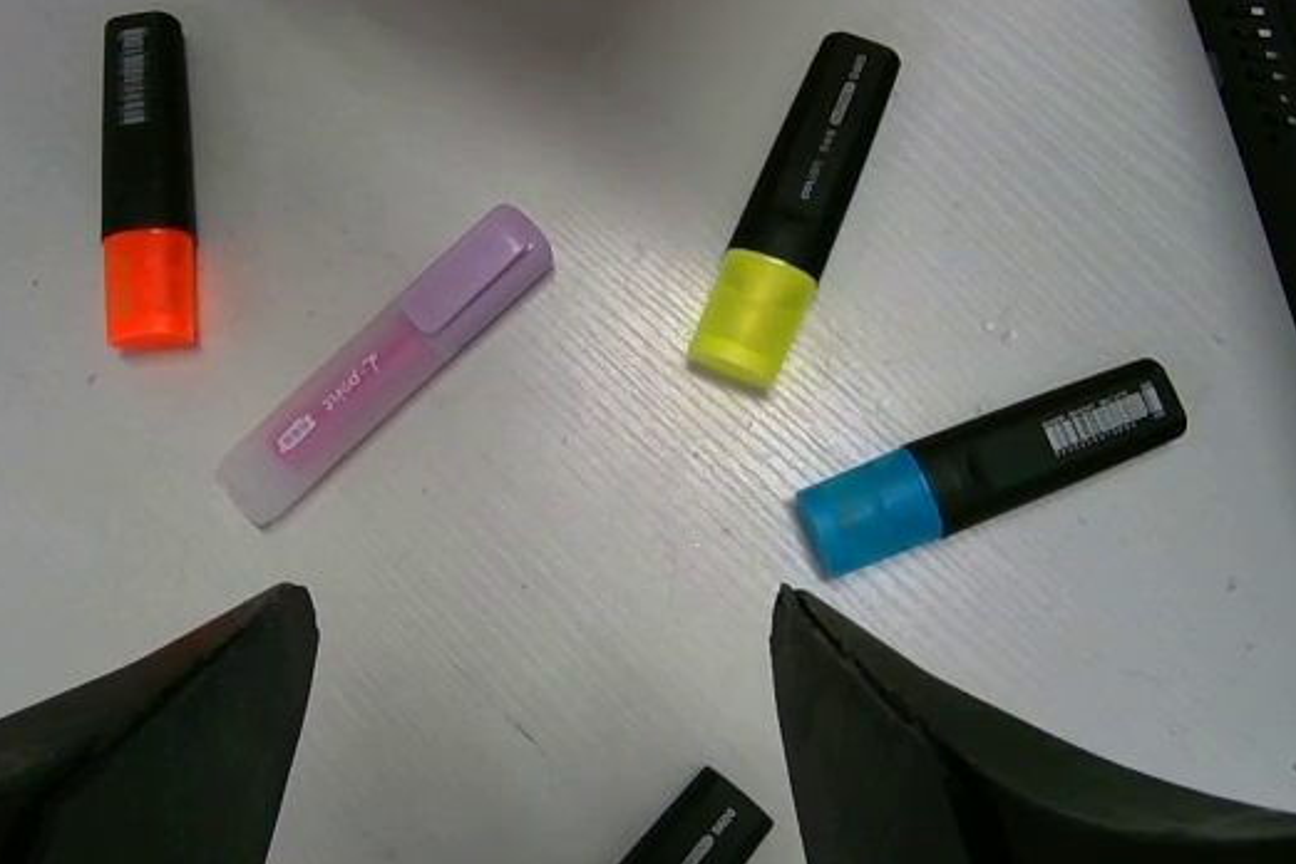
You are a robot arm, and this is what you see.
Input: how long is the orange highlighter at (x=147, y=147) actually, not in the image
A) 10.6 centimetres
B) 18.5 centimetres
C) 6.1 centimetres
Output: A)
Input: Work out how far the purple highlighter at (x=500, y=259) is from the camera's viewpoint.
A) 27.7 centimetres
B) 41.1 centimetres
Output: A)
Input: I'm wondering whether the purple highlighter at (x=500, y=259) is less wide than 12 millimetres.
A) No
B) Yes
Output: A)
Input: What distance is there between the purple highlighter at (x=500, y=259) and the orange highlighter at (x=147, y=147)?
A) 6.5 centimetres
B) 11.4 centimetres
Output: B)
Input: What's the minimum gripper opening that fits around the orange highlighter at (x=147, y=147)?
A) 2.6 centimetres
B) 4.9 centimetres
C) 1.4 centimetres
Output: A)
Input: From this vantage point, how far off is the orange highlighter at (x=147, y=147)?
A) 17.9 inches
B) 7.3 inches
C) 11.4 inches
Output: C)
